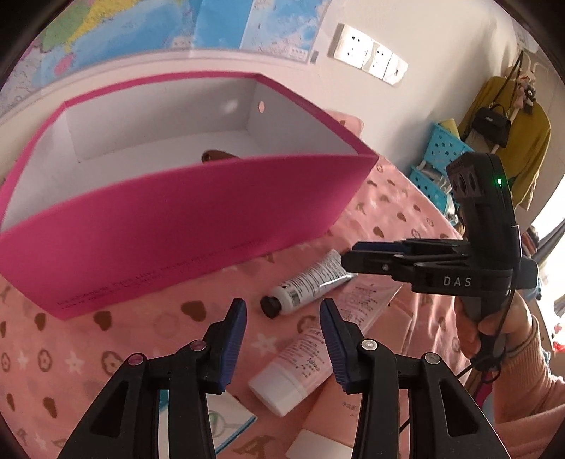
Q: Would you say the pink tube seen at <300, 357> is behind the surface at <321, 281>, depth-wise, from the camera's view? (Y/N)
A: N
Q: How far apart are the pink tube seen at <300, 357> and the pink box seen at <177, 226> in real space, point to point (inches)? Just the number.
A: 4.1
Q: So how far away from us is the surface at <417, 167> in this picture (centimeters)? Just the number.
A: 71.7
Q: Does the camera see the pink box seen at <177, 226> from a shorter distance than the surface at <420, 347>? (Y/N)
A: Y
